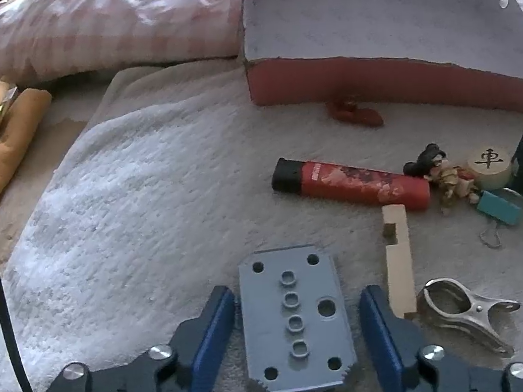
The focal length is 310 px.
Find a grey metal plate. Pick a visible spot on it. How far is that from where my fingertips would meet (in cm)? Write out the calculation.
Where the fingertips would meet: pixel (294, 293), depth ≈ 13.1 cm
Grey metal plate: pixel (298, 342), depth ≈ 10.7 cm
Ahead = object depth - fingertip depth = 10.7 - 13.1 = -2.4 cm
Right of the fingertips ≈ 0.2 cm
Down from the fingertips ≈ 1.3 cm
Distance = √(ahead² + right² + down²) = √((-2.4)² + 0.2² + 1.3²) = 2.7 cm
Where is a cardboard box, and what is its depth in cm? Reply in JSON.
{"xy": [357, 8], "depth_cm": 25.5}
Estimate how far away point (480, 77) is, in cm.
18.7
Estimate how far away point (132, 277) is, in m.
0.133
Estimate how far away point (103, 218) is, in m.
0.155
